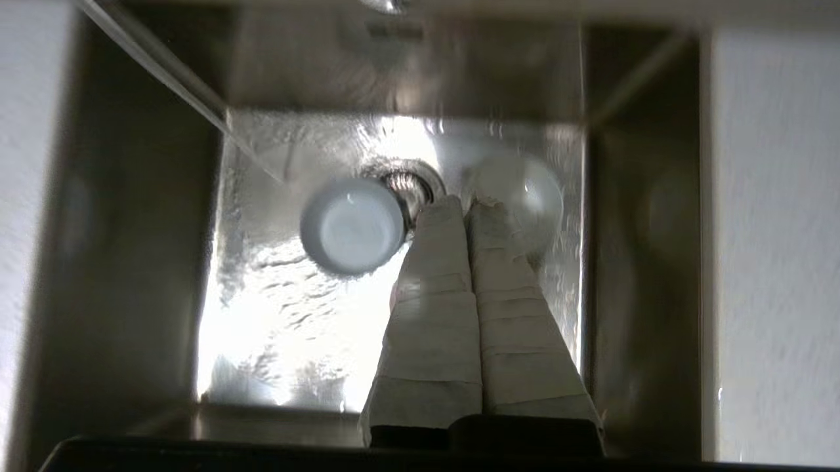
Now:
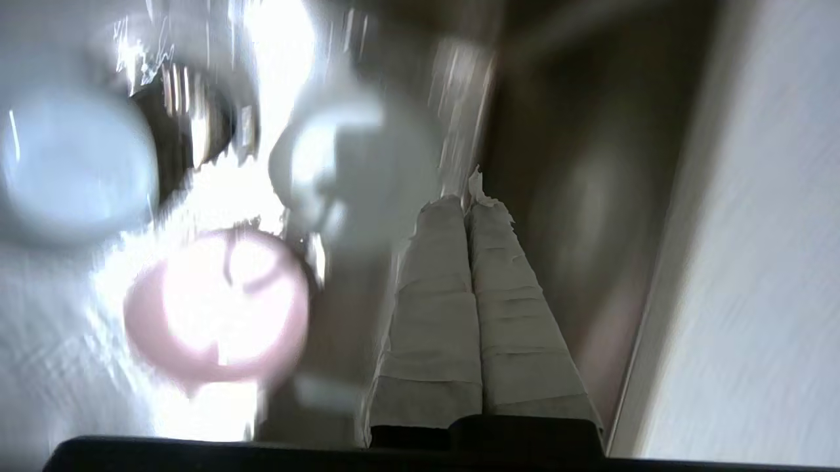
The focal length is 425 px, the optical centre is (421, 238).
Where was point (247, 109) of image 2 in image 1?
[438, 186]
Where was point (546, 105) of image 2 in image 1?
[622, 144]
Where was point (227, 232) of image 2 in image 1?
hidden
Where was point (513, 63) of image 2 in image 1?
[598, 127]
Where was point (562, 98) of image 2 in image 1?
[630, 136]
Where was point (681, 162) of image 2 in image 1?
[692, 144]
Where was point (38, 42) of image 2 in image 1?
[336, 170]
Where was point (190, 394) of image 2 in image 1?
hidden
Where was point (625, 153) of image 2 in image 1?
[667, 151]
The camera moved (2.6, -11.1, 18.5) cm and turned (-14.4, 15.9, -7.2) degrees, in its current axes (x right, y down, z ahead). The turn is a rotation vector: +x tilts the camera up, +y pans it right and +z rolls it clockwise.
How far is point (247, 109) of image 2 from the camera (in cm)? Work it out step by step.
Same point in image 1: (438, 186)
Lens distortion: small
Without the rotation = (438, 186) rotated by (14.4, -15.9, 7.2) degrees = (329, 63)
Shift in x = 329 - 247 = 82 px
Pixels from centre = 329 - 421 = -92 px
Depth = (focal length * move right - pixels from centre * move ahead) / shift = (425 * 2.6 - (-92) * 18.5) / 82 = (1105 - (-1702)) / 82 = 2807 / 82 = 34.2 cm
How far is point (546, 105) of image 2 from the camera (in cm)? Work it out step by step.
Same point in image 1: (622, 144)
Lens distortion: small
Without the rotation = (622, 144) rotated by (14.4, -15.9, 7.2) degrees = (518, 57)
Shift in y = 57 - 105 = -48 px
Pixels from centre = 57 - 238 = -181 px
Depth = (focal length * move down - pixels from centre * move ahead) / shift = (425 * (-11.1) - (-181) * 18.5) / (-48) = (-4717.5 - (-3348.5)) / (-48) = -1369 / (-48) = 28.5 cm
